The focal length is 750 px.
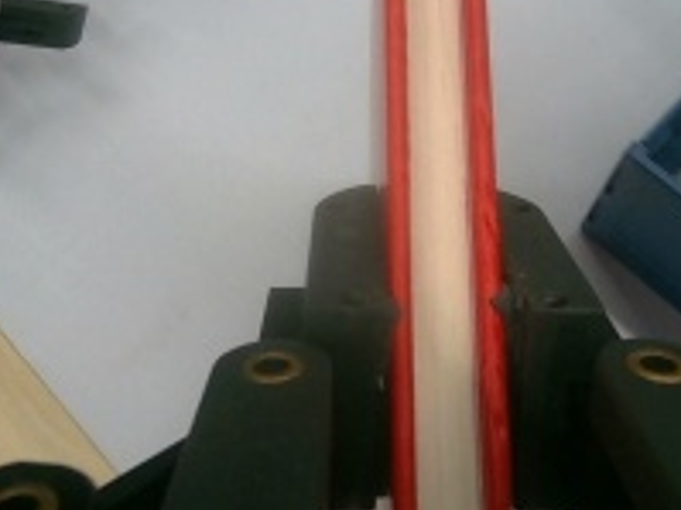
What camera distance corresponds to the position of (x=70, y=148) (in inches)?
15.19

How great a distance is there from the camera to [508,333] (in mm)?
81

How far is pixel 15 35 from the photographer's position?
342 millimetres

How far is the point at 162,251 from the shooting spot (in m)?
0.366

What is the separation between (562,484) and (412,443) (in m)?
0.017

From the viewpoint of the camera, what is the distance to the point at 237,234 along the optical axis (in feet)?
1.194

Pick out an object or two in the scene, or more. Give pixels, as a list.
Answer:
- red book [432,42]

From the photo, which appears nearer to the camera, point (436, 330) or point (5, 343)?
point (436, 330)

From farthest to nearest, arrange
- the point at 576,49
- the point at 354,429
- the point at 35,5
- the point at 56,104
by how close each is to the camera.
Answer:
the point at 56,104
the point at 576,49
the point at 35,5
the point at 354,429

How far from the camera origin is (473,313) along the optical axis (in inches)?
3.24

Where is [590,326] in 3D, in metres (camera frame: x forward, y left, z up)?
(0.076, -0.026, -0.007)

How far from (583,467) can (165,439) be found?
290 mm

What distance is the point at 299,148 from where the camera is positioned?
37.1 centimetres

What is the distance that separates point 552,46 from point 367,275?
321 millimetres

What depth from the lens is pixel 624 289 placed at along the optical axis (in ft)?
1.094

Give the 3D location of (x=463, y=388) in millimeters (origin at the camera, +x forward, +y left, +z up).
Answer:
(80, -13, -14)

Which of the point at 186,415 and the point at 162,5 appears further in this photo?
the point at 162,5

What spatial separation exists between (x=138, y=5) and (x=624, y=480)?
40.0cm
